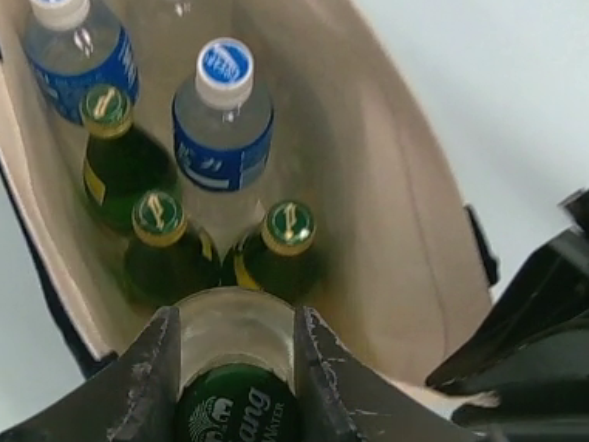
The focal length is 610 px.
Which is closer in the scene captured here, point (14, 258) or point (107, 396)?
point (107, 396)

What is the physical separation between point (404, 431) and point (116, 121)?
0.284 metres

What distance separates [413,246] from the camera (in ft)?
0.952

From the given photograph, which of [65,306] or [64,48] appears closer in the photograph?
[65,306]

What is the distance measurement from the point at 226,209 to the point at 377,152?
159 millimetres

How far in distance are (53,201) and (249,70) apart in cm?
12.1

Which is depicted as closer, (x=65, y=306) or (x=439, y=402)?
(x=65, y=306)

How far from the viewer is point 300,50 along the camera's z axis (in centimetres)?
33.3

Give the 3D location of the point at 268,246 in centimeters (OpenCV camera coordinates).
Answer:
(-1.5, 1.4, 32.4)

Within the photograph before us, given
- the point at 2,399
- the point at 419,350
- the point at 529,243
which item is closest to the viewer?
the point at 419,350

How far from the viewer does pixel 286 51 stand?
0.348 meters

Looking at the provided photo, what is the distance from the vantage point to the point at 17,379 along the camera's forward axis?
1.456 ft

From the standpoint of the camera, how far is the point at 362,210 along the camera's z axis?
0.323m

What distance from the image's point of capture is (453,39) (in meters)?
0.590

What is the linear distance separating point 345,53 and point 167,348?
0.718 feet

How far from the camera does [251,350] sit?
13.2 centimetres

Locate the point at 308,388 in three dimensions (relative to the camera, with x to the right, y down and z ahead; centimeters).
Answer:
(0.2, 2.9, 10.4)

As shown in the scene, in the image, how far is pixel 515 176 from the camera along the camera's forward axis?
555mm

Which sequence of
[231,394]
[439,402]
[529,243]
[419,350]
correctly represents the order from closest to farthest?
1. [231,394]
2. [439,402]
3. [419,350]
4. [529,243]

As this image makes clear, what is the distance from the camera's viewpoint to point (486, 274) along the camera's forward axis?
0.262 metres

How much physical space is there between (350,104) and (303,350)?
0.217 metres

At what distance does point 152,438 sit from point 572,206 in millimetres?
197

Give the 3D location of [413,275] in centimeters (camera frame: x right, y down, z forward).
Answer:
(5.6, 2.6, 29.3)
